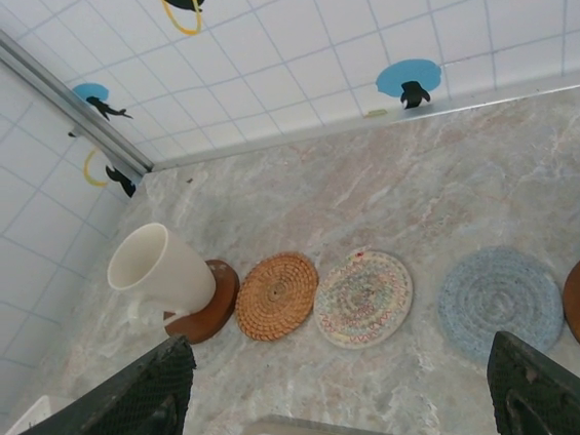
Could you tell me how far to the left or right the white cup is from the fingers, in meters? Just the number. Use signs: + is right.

-0.182

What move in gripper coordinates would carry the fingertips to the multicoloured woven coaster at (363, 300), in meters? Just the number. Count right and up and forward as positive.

0.026, -0.187, 0.254

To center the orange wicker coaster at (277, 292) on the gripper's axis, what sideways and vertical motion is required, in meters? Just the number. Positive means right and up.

-0.069, -0.215

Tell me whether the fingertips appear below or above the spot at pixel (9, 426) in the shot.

above

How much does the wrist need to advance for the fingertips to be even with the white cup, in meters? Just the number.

0.272

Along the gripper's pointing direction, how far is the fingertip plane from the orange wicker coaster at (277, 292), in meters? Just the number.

0.301

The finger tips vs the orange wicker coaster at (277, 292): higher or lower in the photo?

lower

